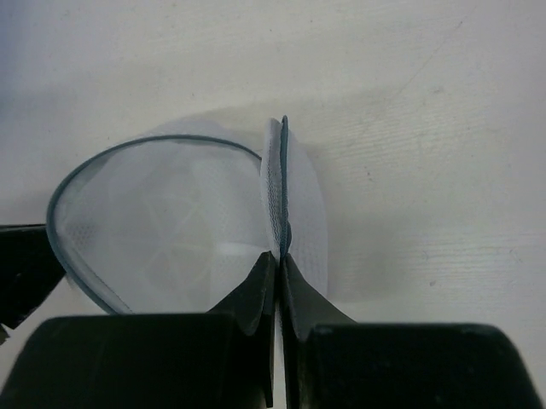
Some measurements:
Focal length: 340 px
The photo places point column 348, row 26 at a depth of 27 cm.
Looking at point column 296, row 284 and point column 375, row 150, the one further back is point column 375, row 150.
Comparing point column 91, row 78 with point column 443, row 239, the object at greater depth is point column 91, row 78.
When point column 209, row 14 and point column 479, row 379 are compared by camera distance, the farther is point column 209, row 14.
